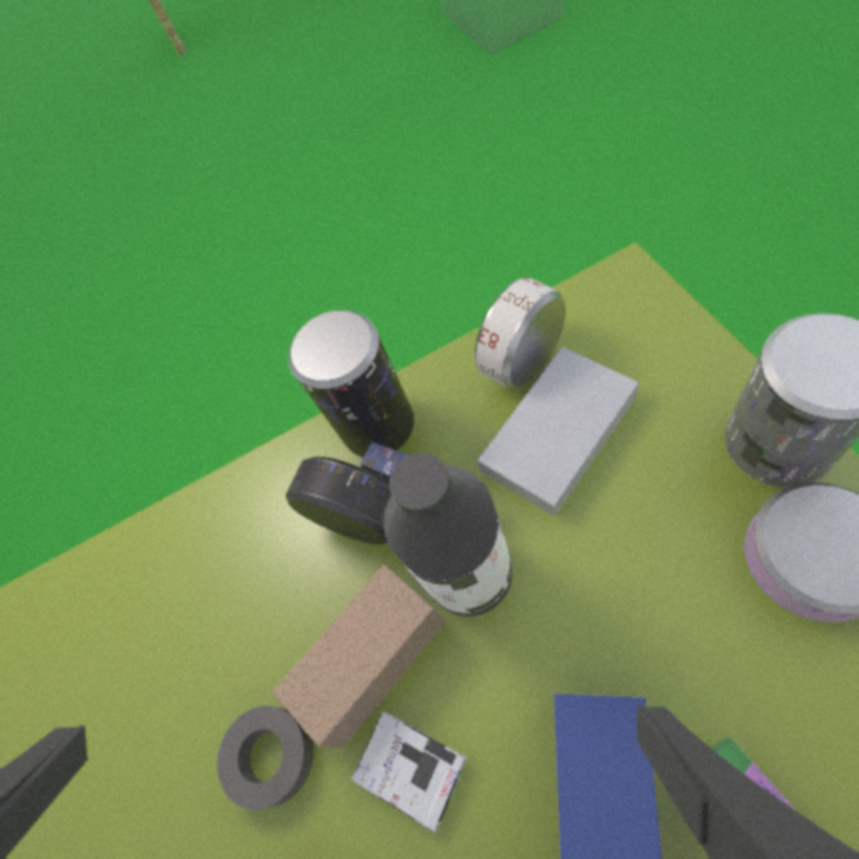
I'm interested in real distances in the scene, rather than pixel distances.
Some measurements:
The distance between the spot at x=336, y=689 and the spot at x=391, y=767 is 6.3 cm.
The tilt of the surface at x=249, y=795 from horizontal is 0°.
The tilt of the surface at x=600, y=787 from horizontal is 0°.
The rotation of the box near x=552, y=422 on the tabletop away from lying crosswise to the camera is 52°.
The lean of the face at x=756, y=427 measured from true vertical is 0°.
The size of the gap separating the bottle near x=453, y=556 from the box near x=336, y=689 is 0.6 cm.
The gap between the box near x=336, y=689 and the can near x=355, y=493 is 2.0 cm.
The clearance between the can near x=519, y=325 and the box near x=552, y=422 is 0.9 cm.
